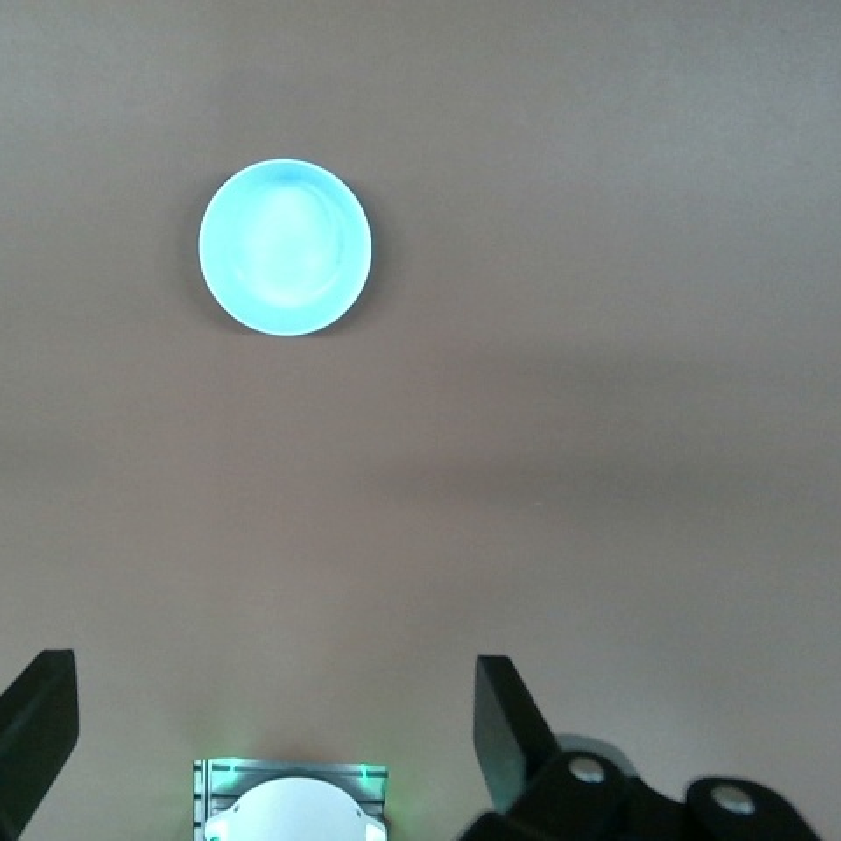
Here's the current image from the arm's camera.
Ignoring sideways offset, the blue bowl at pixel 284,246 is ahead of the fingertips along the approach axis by 0.363 meters.
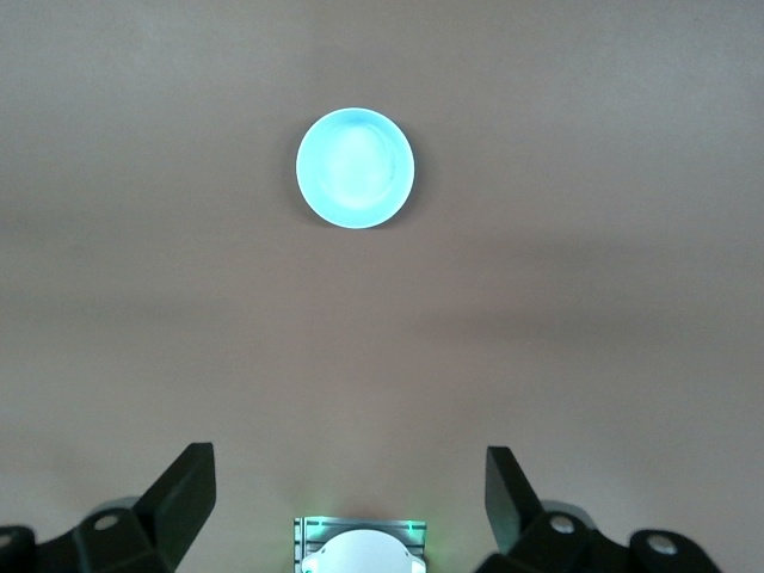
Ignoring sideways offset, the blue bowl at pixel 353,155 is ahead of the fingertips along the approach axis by 0.359 meters.
